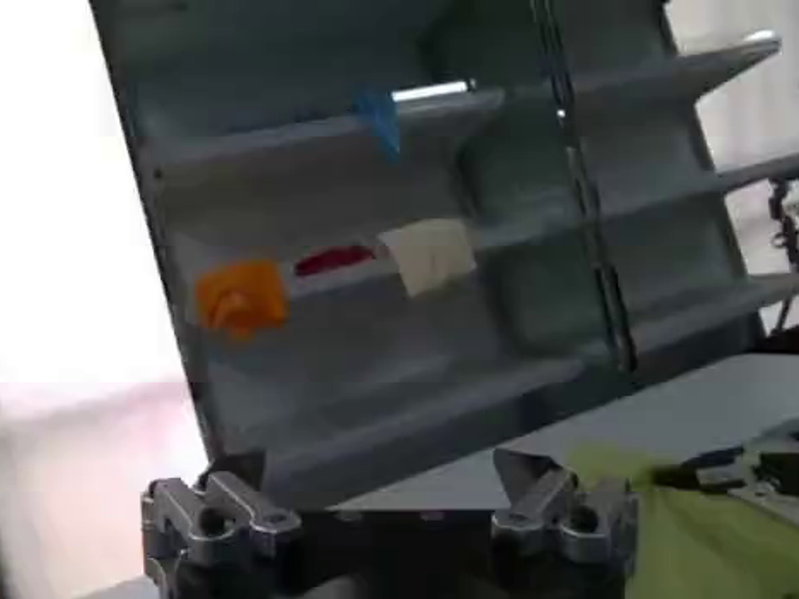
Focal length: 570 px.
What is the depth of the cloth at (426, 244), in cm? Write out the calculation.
Physical size ≈ 15.4 cm
Endpoints: (418, 222), (443, 284)
Size in the image = √((443 − 418)² + (284 − 222)²) = 67 px
Distance = focal length × physical size ÷ size in the image = 570 × 15.4 ÷ 67 = 131.0 cm
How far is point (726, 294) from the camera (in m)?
1.744
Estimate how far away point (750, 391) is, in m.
0.697
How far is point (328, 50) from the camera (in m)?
1.653
